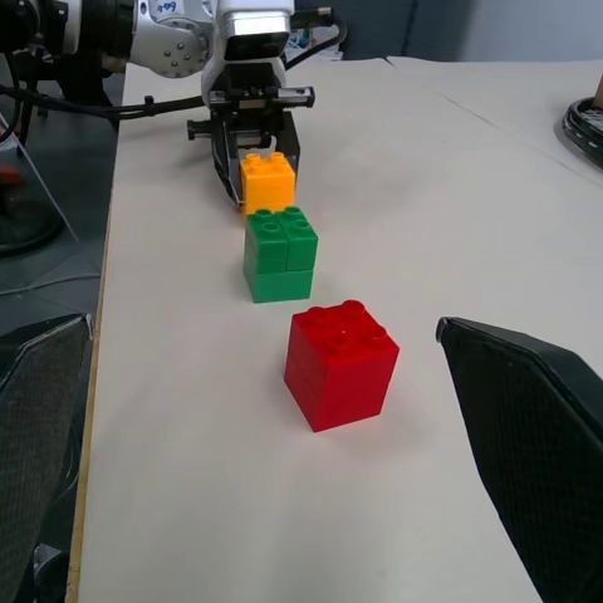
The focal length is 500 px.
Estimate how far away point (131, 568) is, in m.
0.149
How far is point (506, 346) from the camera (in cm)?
7.8
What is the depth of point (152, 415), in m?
0.197
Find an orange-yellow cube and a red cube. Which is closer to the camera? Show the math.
Orange-yellow cube: at (268, 179), depth ≈ 30.0 cm
Red cube: at (343, 354), depth ≈ 17.6 cm
Compare the depths: 17.6 < 30.0
Closer to the camera: red cube
